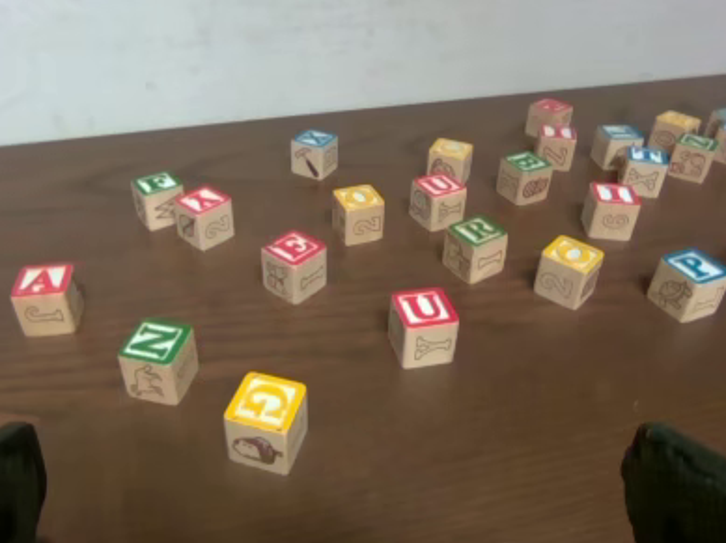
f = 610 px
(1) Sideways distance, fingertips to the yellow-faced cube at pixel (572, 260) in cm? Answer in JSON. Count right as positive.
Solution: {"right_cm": 14.7}
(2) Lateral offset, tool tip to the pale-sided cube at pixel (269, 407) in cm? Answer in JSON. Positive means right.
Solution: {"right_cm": -2.6}
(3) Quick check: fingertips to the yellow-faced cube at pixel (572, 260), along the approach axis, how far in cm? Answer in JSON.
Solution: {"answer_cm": 25.4}
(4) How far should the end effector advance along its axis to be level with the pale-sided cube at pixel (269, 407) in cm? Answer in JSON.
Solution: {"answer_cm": 14.1}
